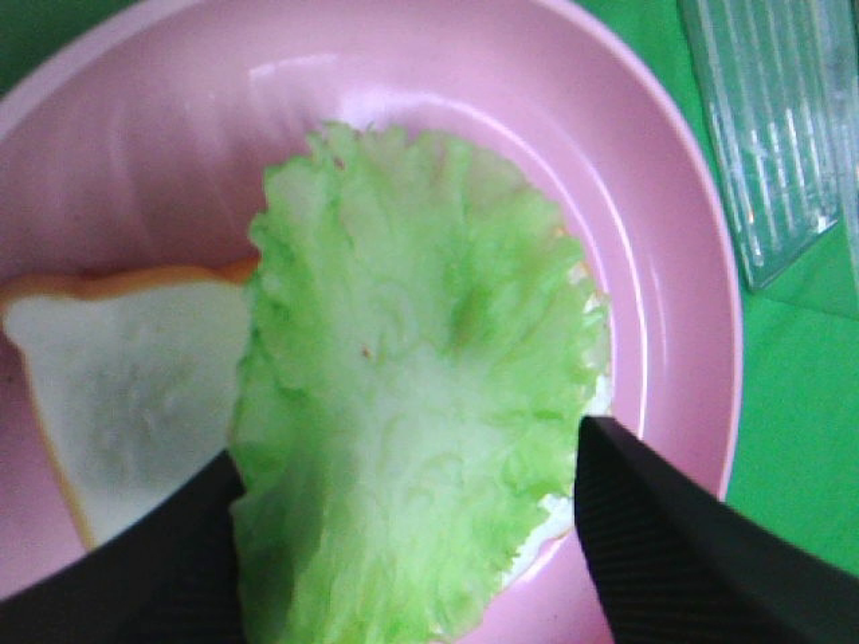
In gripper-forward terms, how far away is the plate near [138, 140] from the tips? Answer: 0.021 m.
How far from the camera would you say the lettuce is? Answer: 0.139 m.
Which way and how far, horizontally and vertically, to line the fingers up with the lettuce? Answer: 0.000 m left and 0.009 m up.
